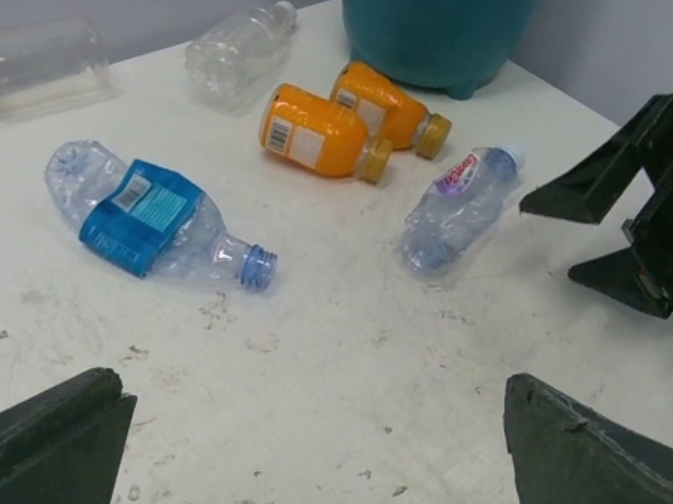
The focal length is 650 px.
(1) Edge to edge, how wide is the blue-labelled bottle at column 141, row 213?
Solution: roughly 0.09 m
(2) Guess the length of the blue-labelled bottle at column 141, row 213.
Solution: roughly 0.21 m
